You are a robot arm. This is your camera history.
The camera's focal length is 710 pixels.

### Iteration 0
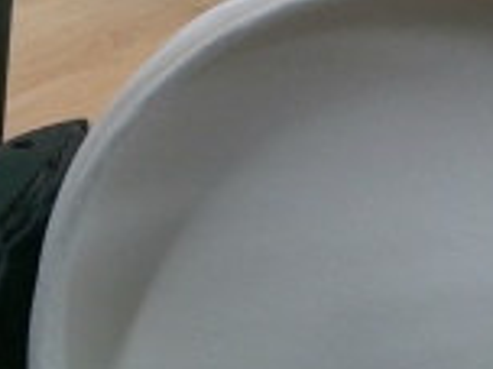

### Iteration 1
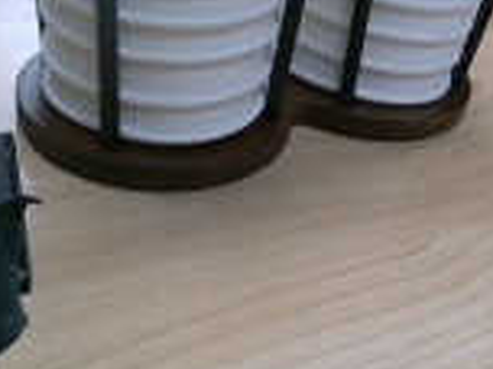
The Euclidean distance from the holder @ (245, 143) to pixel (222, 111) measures 17 mm.
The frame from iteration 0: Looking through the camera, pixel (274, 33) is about 72 mm away.
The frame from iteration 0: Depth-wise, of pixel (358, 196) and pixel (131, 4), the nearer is pixel (358, 196).
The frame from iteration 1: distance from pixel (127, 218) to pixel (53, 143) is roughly 39 mm
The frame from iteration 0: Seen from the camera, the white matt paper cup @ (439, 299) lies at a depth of 80 mm.
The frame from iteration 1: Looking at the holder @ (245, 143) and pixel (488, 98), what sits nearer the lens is the holder @ (245, 143).
